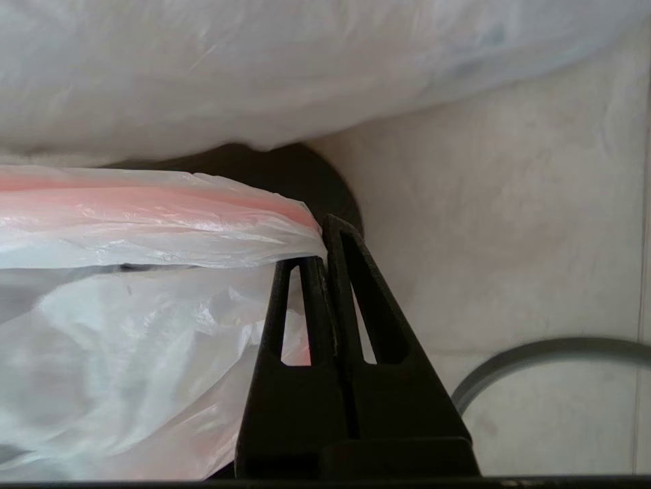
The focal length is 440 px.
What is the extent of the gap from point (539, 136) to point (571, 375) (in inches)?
8.17

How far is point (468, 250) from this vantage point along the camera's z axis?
1.125 feet

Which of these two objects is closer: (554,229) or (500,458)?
(554,229)

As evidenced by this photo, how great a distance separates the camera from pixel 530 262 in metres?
0.335

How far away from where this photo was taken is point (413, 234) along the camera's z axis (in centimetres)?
35.0

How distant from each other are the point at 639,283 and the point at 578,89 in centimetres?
14.4

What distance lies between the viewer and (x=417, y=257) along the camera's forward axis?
357 mm

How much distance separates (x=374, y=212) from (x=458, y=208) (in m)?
0.064

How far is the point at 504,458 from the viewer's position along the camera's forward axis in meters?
0.437

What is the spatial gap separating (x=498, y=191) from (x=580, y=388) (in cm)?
19.2

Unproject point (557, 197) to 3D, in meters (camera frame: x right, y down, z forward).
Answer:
(0.157, -0.032, 0.310)

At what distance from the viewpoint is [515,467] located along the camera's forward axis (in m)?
0.441

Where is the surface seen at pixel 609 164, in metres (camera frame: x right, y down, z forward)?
(0.181, -0.052, 0.293)

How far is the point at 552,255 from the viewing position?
1.076 feet

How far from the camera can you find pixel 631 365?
0.353 metres

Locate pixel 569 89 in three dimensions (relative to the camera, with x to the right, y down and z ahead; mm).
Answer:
(151, -96, 282)

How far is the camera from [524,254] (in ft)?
1.093

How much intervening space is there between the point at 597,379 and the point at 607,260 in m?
0.116

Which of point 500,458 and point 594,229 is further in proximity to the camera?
point 500,458

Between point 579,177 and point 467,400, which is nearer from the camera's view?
point 579,177

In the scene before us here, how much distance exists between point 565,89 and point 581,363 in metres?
0.220
